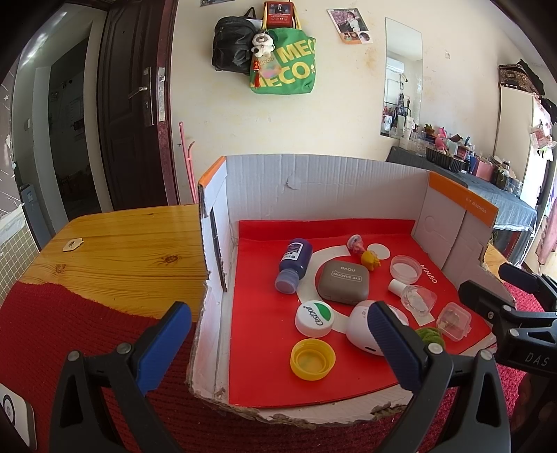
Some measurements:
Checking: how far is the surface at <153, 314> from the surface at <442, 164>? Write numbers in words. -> one hundred twenty centimetres
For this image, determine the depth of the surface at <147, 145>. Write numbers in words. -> seventy-one centimetres
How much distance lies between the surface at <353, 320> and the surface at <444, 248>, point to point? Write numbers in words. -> eighteen centimetres
